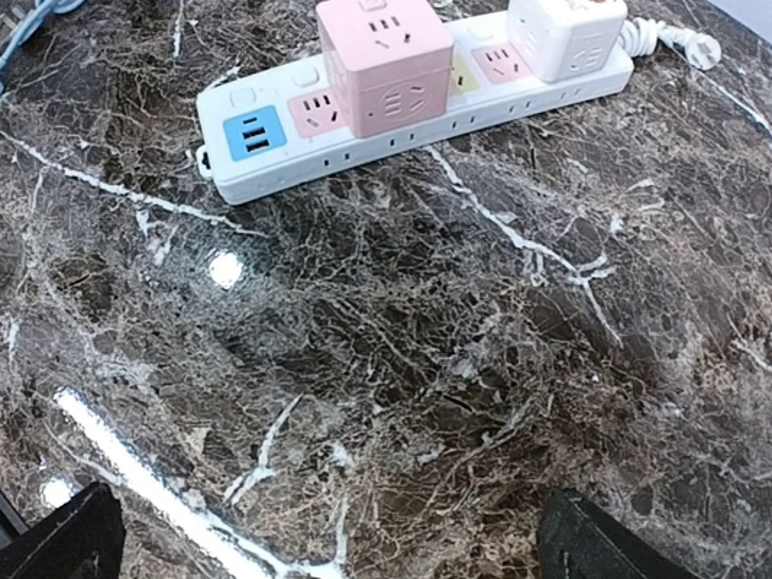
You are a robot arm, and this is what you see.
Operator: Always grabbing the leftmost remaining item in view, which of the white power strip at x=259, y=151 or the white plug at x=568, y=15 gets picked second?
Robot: the white plug
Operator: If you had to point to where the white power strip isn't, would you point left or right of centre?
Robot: right
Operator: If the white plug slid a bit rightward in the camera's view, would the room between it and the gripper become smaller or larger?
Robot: larger
